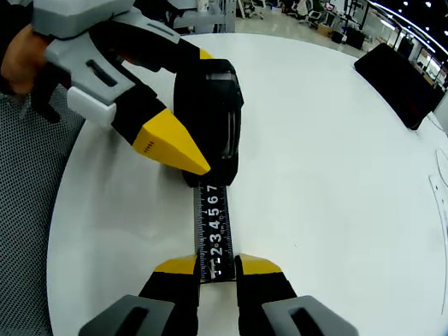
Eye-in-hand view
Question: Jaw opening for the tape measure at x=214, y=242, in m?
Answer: 0.023m

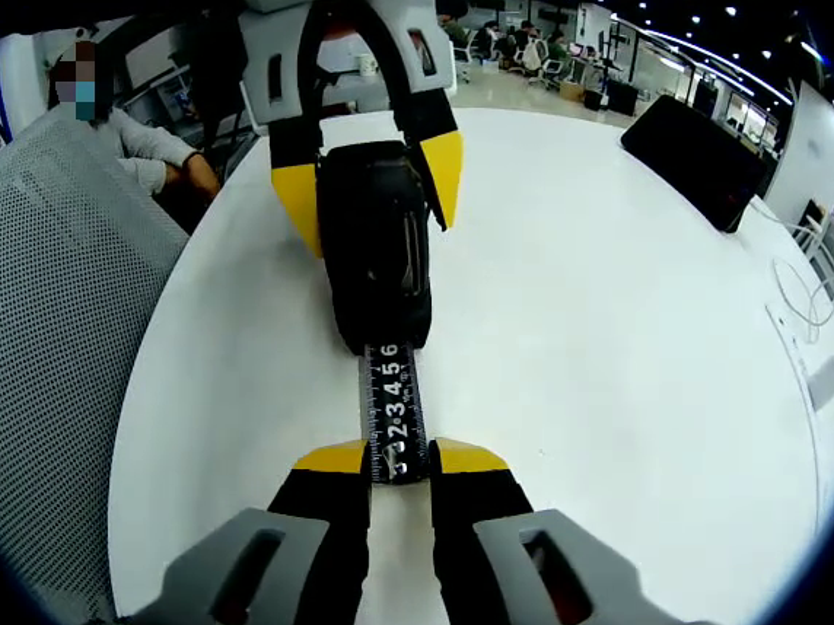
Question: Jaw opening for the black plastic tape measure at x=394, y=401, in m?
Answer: 0.022m

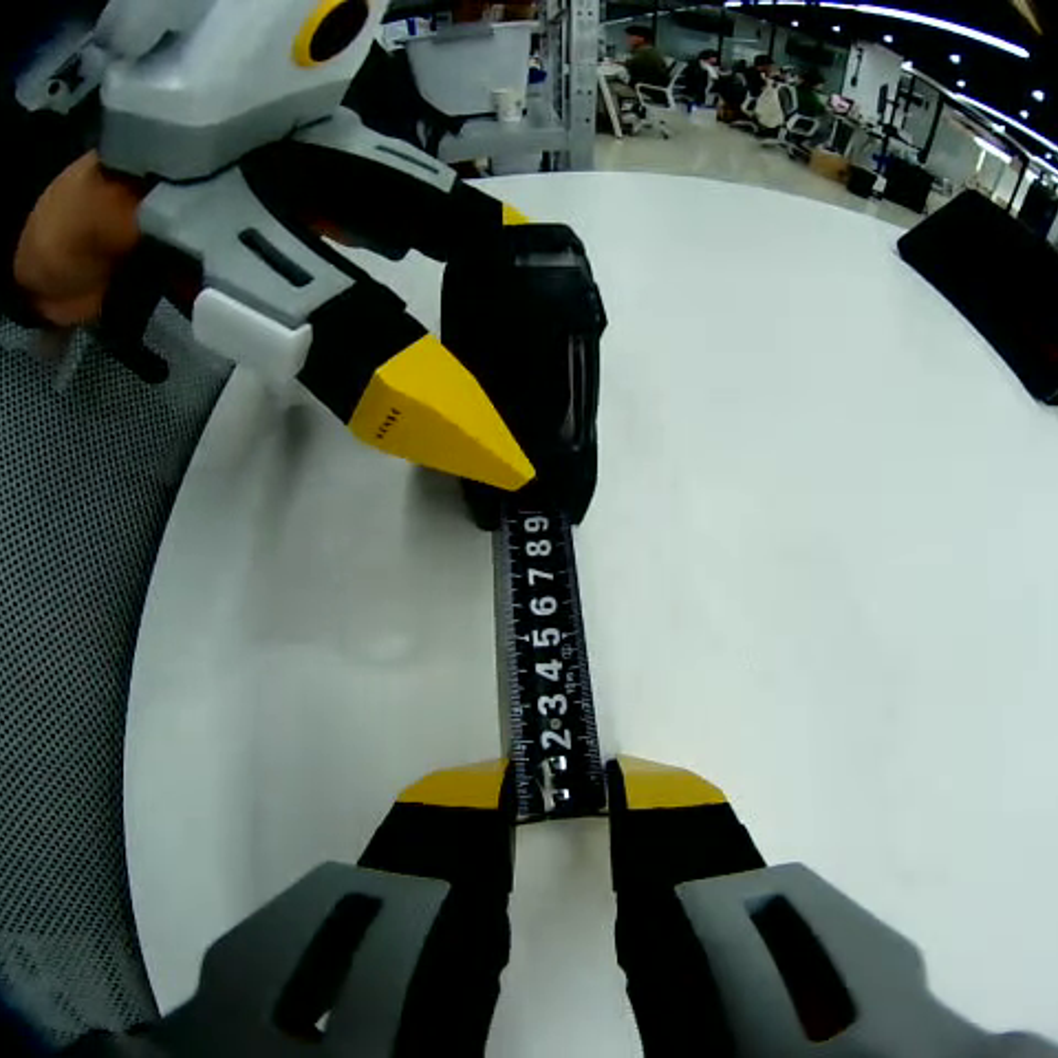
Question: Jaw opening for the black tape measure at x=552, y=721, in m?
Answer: 0.023m

